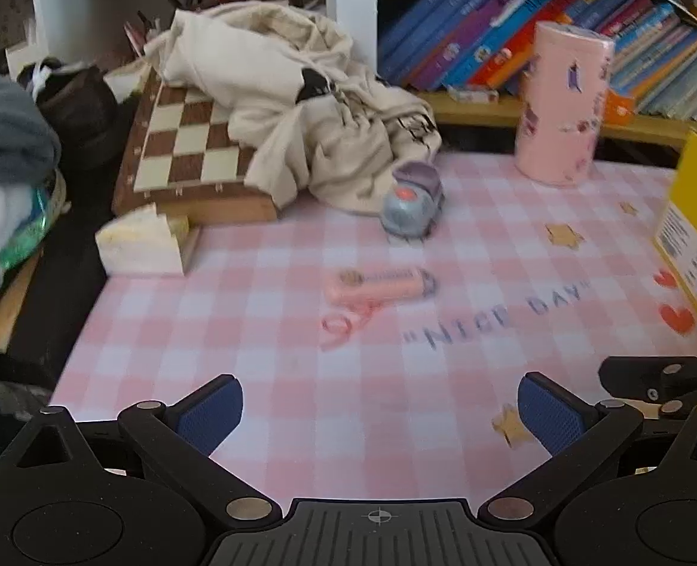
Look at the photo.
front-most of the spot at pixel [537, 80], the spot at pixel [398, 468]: the spot at pixel [398, 468]
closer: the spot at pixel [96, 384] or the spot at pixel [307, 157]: the spot at pixel [96, 384]
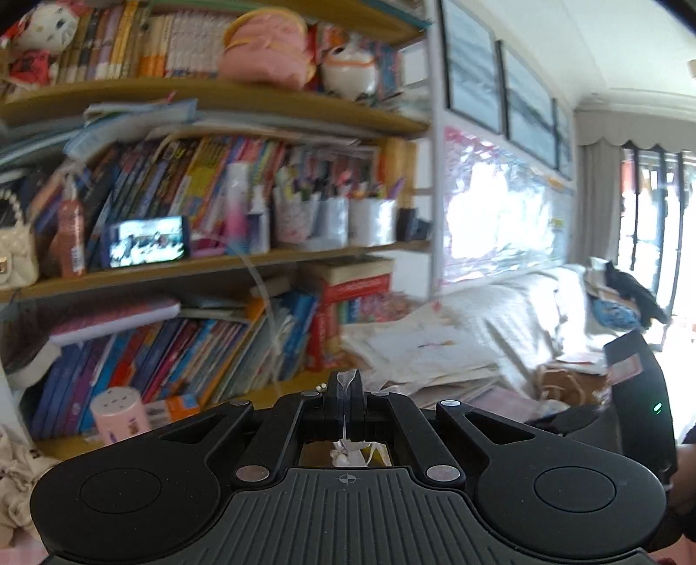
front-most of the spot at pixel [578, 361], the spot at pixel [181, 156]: the spot at pixel [181, 156]
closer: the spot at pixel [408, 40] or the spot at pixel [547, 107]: the spot at pixel [408, 40]
